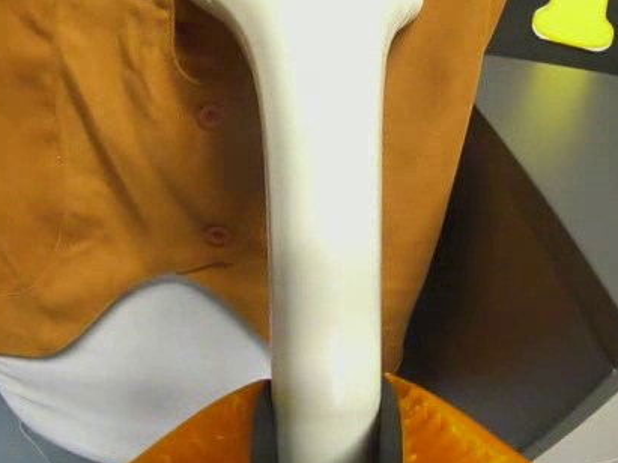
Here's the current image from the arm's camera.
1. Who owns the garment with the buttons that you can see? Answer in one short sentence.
I can't tell who owns it from the picture.
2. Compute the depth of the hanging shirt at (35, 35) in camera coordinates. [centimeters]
21 centimetres
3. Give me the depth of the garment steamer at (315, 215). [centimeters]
13 centimetres
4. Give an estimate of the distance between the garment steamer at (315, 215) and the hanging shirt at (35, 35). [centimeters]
21 centimetres
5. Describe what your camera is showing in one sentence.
A smooth white object with a flared top is held between orange gripper fingers in front of a brown buttoned garment, with white fabric below it and dark and grey surfaces to the right.
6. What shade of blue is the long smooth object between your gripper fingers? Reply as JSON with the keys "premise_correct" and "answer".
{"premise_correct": false, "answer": "The long smooth object between my gripper fingers is white, not blue."}
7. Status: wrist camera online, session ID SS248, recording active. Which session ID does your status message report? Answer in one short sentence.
The session ID is SS248.
